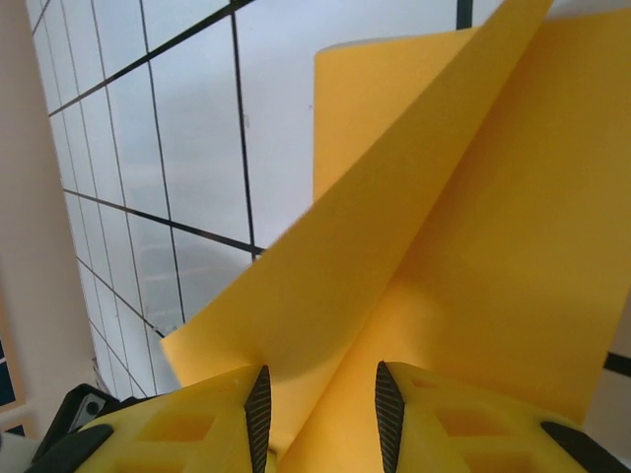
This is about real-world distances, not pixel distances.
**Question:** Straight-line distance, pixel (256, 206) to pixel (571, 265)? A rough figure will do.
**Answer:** Approx. 12 centimeters

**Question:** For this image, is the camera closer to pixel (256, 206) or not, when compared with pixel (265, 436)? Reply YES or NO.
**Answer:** NO

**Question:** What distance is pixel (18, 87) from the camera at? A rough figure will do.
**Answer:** Approx. 53 centimeters

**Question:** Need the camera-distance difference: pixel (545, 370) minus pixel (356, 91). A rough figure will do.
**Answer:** Approx. -3 centimeters

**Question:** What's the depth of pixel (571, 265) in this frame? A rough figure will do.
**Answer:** Approx. 8 centimeters

